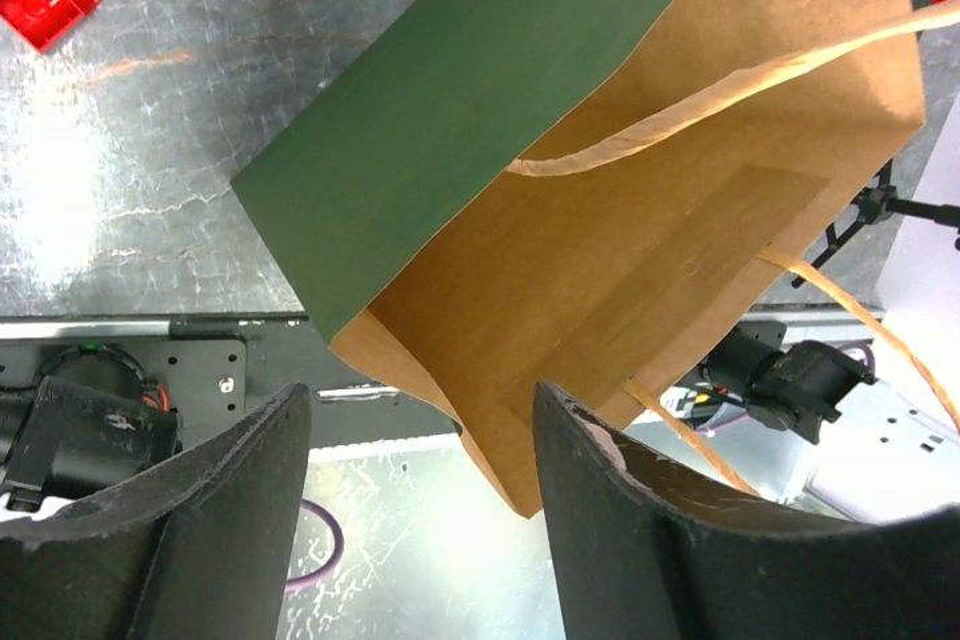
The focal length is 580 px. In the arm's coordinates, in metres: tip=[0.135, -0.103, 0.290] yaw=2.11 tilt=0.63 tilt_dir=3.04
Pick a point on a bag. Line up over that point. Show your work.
Bag: at (490, 280)
Spot straight below the gripper: (384, 353)
Offset right in the image ≈ 0.096 m
Offset up in the image ≈ -0.021 m (measured parallel to the ground, though from here the point appears above the landing spot)
Image right, in the arm's axes = (cos(yaw), sin(yaw)) = (cos(2.11), sin(2.11)) = (-0.513, 0.858)
Image up, in the arm's axes = (-sin(yaw), cos(yaw)) = (-0.858, -0.513)
Move = offset right × image right + offset up × image up = 0.096 × (-0.513, 0.858) + (-0.021) × (-0.858, -0.513) = (-0.031, 0.093) m
Target = tip + move = (0.135, -0.103) + (-0.031, 0.093) = (0.104, -0.010) m
Distance to move = √((-0.031)² + 0.093²) = 0.098 m
Already lined up (within 0.02 m)? 0.098 ≥ 0.02, so no
